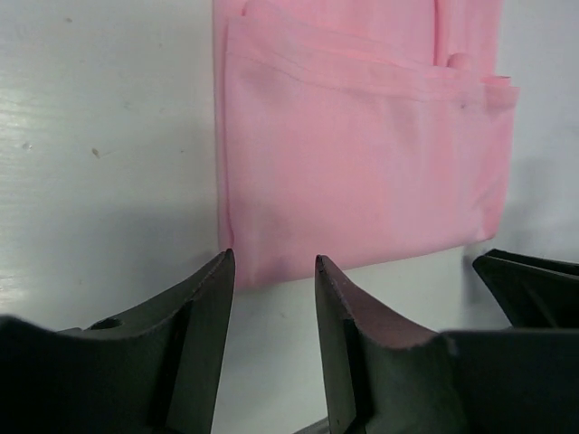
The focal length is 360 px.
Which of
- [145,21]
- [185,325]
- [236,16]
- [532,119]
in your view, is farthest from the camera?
[532,119]

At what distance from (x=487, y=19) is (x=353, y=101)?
0.187 metres

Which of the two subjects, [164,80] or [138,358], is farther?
[164,80]

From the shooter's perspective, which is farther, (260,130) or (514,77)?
(514,77)

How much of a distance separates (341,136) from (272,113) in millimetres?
51

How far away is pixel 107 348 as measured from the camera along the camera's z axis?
1.90 inches

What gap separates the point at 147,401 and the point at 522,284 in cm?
29.3

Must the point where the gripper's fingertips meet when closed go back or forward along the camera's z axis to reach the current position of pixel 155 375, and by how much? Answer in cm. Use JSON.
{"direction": "back", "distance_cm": 8.4}

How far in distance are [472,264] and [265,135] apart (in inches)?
8.69

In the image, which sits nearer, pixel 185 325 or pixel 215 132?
pixel 185 325

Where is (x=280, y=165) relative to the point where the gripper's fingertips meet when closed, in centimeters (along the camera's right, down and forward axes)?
(0.2, -4.7, 4.6)

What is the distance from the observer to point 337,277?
0.115 meters

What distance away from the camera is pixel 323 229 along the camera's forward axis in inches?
8.45

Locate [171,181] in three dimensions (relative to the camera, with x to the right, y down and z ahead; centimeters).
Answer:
(-5.3, -1.7, 16.2)

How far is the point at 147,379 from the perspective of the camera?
6.2cm

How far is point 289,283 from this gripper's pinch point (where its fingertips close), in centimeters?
5.9

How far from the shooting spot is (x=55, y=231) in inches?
5.43

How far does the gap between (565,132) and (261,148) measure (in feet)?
1.419

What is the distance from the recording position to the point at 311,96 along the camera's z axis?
0.200 m

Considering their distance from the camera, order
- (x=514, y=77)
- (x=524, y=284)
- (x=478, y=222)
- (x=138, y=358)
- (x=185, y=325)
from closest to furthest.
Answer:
(x=138, y=358), (x=185, y=325), (x=524, y=284), (x=478, y=222), (x=514, y=77)

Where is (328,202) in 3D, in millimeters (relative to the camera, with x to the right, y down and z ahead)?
(25, -10, 216)

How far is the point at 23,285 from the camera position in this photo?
13.3 cm

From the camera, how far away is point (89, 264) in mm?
145

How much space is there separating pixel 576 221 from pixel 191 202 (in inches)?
20.93

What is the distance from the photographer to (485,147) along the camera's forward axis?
310 millimetres

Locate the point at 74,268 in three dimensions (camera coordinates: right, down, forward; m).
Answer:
(-0.087, 0.020, 0.142)

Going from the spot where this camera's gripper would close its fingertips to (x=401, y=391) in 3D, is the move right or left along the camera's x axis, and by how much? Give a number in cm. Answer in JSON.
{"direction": "right", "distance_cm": 2.1}
